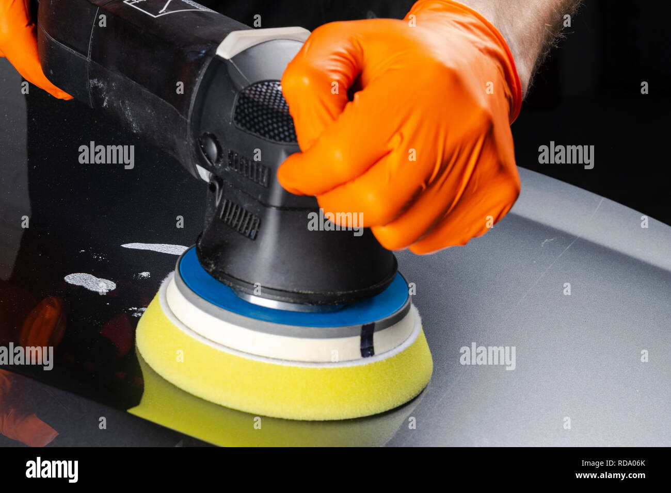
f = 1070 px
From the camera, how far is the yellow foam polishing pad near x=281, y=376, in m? About 0.576 m from the camera.
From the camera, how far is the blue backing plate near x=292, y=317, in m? About 0.582 m from the camera.
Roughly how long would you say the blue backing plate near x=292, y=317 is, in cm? Probably 12.0 cm.
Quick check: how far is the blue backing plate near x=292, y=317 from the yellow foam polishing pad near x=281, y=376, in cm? It comes to 3.2 cm.
